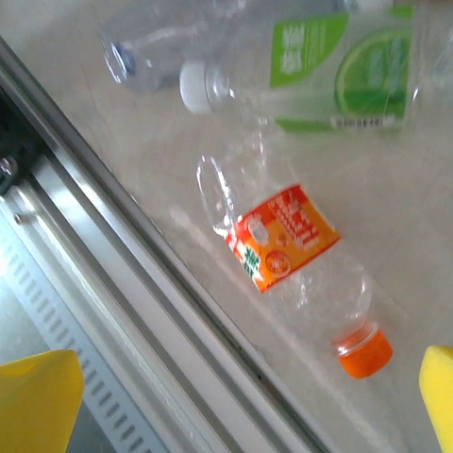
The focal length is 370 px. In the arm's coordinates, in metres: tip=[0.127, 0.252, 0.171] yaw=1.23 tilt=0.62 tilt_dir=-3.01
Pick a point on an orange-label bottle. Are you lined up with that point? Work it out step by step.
Orange-label bottle: pixel (290, 268)
Where the gripper would land if lowered straight down: (323, 299)
Offset right in the picture: about -0.010 m
Offset up in the picture: about 0.023 m
Picture right, in the arm's axes = (cos(yaw), sin(yaw)) = (cos(1.23), sin(1.23)) = (0.334, 0.942)
Picture up, in the arm's axes = (-sin(yaw), cos(yaw)) = (-0.942, 0.334)
Move = offset right * picture right + offset up * picture up = -0.010 * (0.334, 0.942) + 0.023 * (-0.942, 0.334) = (-0.025, -0.002) m
Goal = tip + move = (0.127, 0.252) + (-0.025, -0.002) = (0.102, 0.250) m
Distance to move = sqrt((-0.025)^2 + (-0.002)^2) = 0.025 m
Lined up (within 0.02 m)? 0.025 >= 0.02, so no
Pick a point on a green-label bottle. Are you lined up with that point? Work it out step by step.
Green-label bottle: pixel (343, 67)
Where the gripper would land if lowered straight down: (323, 299)
Offset right in the picture: about 0.021 m
Offset up in the picture: about 0.126 m
Picture right, in the arm's axes = (cos(yaw), sin(yaw)) = (cos(1.23), sin(1.23)) = (0.334, 0.942)
Picture up, in the arm's axes = (-sin(yaw), cos(yaw)) = (-0.942, 0.334)
Move = offset right * picture right + offset up * picture up = 0.021 * (0.334, 0.942) + 0.126 * (-0.942, 0.334) = (-0.112, 0.062) m
Goal = tip + move = (0.127, 0.252) + (-0.112, 0.062) = (0.015, 0.314) m
Distance to move = sqrt((-0.112)^2 + 0.062^2) = 0.128 m
Lined up (within 0.02 m)? 0.128 >= 0.02, so no
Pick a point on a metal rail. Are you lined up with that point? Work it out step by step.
Metal rail: pixel (88, 236)
Where the gripper would land if lowered straight down: (323, 299)
Offset right in the picture: about -0.194 m
Offset up in the picture: about 0.048 m
Picture right, in the arm's axes = (cos(yaw), sin(yaw)) = (cos(1.23), sin(1.23)) = (0.334, 0.942)
Picture up, in the arm's axes = (-sin(yaw), cos(yaw)) = (-0.942, 0.334)
Move = offset right * picture right + offset up * picture up = -0.194 * (0.334, 0.942) + 0.048 * (-0.942, 0.334) = (-0.110, -0.167) m
Goal = tip + move = (0.127, 0.252) + (-0.110, -0.167) = (0.017, 0.085) m
Distance to move = sqrt((-0.110)^2 + (-0.167)^2) = 0.200 m
Lined up (within 0.02 m)? 0.200 >= 0.02, so no
